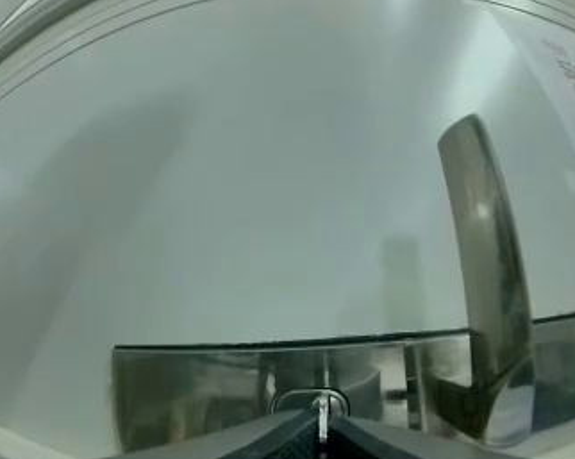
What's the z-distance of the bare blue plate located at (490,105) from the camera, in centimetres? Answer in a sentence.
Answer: I can't spot any bare blue plate.
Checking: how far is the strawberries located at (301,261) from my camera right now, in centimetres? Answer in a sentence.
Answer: I can't see the strawberries here.
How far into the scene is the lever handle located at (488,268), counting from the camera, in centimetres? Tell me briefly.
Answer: About 8.1cm.
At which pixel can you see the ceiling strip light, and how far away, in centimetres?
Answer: I can't tell, because I don't see any ceiling strip light.
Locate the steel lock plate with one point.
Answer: (183,393)
